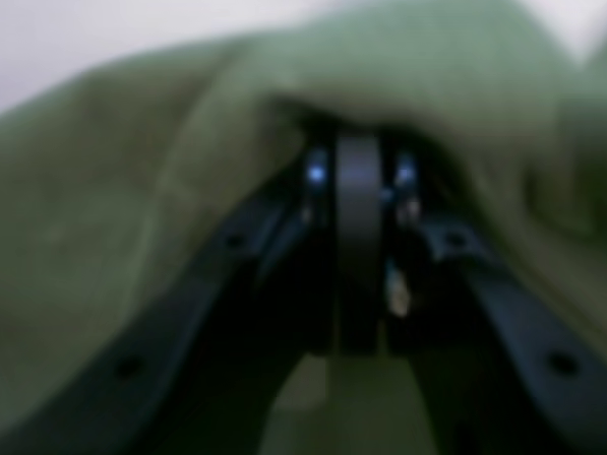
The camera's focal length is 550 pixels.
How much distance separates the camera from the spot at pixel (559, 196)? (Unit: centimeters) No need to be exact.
About 12 cm
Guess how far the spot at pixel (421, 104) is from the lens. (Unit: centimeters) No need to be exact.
About 12 cm
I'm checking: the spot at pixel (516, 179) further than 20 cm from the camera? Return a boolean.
False
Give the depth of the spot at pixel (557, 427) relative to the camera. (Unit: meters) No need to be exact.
About 0.05 m
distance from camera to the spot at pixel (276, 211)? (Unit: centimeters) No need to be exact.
About 9 cm
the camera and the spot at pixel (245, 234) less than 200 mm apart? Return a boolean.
True
